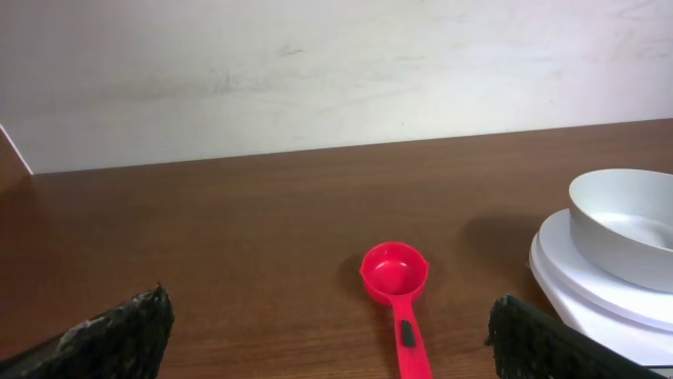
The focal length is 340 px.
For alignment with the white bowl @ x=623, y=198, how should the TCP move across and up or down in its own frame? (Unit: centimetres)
Right by 26.3 cm; down by 7.1 cm
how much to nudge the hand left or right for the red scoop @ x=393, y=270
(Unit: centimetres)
Right by 5.3 cm
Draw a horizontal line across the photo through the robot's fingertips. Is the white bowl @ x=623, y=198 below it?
No
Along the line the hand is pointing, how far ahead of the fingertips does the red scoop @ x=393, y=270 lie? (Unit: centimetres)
About 18.6 cm
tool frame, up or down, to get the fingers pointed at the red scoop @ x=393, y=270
Down
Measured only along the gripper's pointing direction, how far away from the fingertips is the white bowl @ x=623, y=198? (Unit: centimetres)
About 20.5 cm
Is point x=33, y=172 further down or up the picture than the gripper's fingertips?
Up
